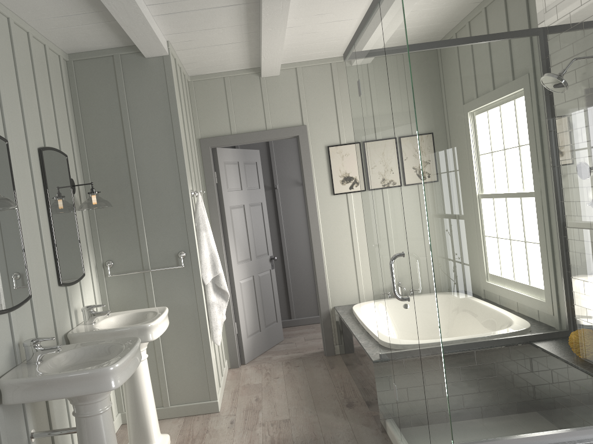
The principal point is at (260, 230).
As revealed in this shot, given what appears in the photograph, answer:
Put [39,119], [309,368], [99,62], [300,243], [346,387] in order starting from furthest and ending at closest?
[300,243], [309,368], [346,387], [99,62], [39,119]

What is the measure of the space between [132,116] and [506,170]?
268 centimetres

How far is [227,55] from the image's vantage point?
4266mm

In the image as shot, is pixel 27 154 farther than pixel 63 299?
No

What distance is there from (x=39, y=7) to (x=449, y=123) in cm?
235

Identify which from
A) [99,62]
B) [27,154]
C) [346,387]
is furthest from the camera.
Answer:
[346,387]

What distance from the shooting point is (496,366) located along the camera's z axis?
1974 millimetres

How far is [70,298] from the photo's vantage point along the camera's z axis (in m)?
3.21

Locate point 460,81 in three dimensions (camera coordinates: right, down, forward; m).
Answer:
(0.75, -0.56, 1.92)

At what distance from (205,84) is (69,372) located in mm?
3219

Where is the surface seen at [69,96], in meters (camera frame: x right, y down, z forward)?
(-1.38, -0.97, 3.70)

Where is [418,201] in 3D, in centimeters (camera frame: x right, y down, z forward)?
(62, -11, 202)

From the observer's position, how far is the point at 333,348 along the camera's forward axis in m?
4.87

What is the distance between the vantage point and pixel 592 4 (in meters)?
1.90

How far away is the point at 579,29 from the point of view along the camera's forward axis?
1909mm

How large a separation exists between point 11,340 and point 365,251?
3255mm

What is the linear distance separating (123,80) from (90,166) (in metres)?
0.68

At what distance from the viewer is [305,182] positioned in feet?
15.7

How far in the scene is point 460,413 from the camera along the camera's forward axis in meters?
1.98

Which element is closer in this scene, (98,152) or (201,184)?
(98,152)

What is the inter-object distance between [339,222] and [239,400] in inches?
73.2

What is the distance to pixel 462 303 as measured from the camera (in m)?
1.96

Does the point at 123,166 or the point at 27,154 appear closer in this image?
the point at 27,154
